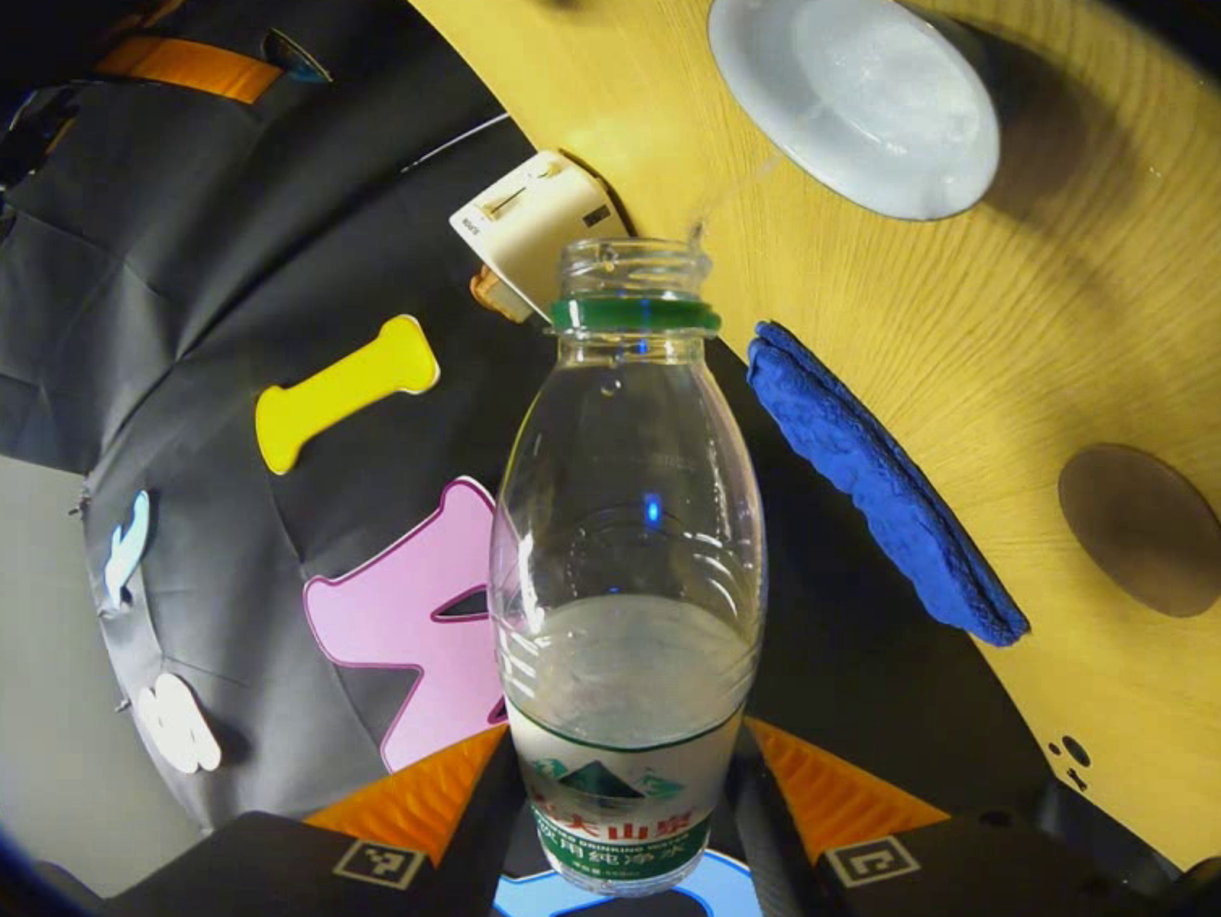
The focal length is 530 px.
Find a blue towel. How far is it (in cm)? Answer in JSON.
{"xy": [839, 435], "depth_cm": 39.3}
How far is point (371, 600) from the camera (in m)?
0.54
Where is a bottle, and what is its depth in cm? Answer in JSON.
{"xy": [630, 507], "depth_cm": 9.0}
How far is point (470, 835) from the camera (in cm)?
8.4
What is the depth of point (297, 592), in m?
0.56
